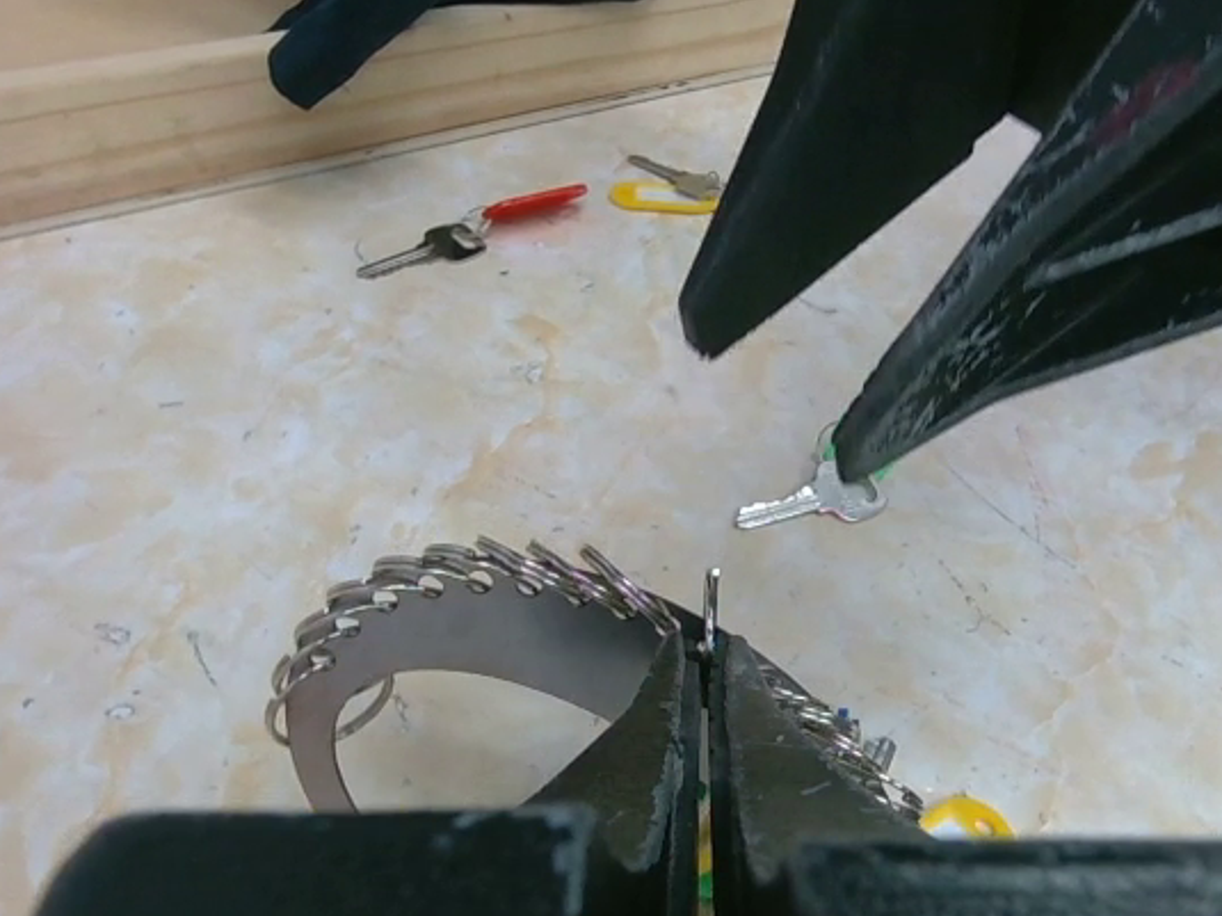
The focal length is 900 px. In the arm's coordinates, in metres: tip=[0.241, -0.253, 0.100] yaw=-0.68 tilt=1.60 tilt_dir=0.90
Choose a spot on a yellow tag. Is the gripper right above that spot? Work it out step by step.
Yellow tag: pixel (629, 195)
Going straight down, the gripper lands at: (691, 869)
Gap right in the image ≈ -0.036 m
Gap up in the image ≈ 0.304 m
Image right, in the arm's axes = (cos(yaw), sin(yaw)) = (cos(-0.68), sin(-0.68)) = (0.778, -0.629)
Image up, in the arm's axes = (-sin(yaw), cos(yaw)) = (0.629, 0.778)
Move = gap right × image right + gap up × image up = -0.036 × (0.778, -0.629) + 0.304 × (0.629, 0.778) = (0.163, 0.259) m
Goal = tip + move = (0.241, -0.253) + (0.163, 0.259) = (0.404, 0.006) m
Length of the move = √(0.163² + 0.259²) = 0.306 m
Lined up (within 0.02 m)? 0.306 ≥ 0.02, so no
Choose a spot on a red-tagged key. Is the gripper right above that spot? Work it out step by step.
Red-tagged key: pixel (542, 202)
Going straight down, the gripper lands at: (691, 869)
Gap right in the image ≈ -0.071 m
Gap up in the image ≈ 0.276 m
Image right, in the arm's axes = (cos(yaw), sin(yaw)) = (cos(-0.68), sin(-0.68)) = (0.778, -0.629)
Image up, in the arm's axes = (-sin(yaw), cos(yaw)) = (0.629, 0.778)
Move = gap right × image right + gap up × image up = -0.071 × (0.778, -0.629) + 0.276 × (0.629, 0.778) = (0.118, 0.259) m
Goal = tip + move = (0.241, -0.253) + (0.118, 0.259) = (0.359, 0.006) m
Length of the move = √(0.118² + 0.259²) = 0.285 m
Lined up (within 0.02 m)? 0.285 ≥ 0.02, so no
